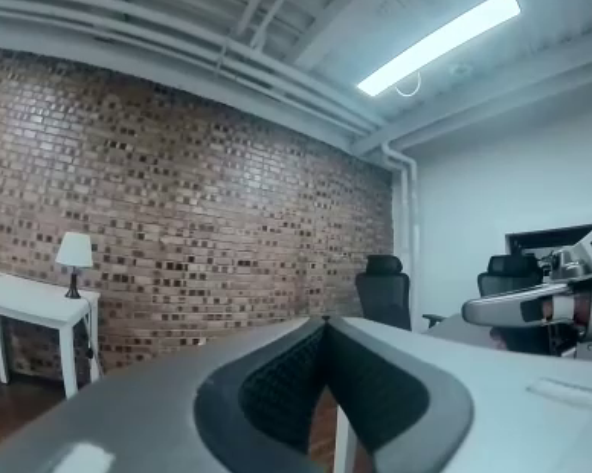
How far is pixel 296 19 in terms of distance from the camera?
1401 mm

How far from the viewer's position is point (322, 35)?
1297 millimetres

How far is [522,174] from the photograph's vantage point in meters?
1.517

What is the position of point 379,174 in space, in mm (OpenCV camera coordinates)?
(1094, -805, 2832)

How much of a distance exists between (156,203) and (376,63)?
229.5 centimetres

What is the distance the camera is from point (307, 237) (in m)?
2.198

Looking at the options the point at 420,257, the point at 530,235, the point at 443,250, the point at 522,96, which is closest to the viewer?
the point at 522,96

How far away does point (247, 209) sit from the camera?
6.269ft

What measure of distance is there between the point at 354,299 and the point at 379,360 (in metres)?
2.556

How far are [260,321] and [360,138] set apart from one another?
2.260 meters

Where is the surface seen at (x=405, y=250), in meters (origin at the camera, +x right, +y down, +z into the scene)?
(1.270, 0.194, 2.536)

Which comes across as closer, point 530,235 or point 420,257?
point 530,235

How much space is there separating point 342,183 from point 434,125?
116.2 centimetres

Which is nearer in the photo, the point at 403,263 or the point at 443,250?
the point at 443,250

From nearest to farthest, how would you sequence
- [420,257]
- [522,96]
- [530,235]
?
[522,96]
[530,235]
[420,257]

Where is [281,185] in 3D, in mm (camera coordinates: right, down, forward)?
(-138, -468, 2086)

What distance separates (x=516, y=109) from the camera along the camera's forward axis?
148.6cm

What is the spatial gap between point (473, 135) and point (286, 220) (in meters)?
2.236

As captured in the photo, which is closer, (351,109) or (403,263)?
(351,109)

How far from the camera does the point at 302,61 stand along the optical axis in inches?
61.67

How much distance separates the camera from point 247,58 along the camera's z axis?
1560 millimetres

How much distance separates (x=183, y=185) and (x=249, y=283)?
91.9 cm

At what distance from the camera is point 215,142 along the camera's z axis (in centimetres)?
178.1
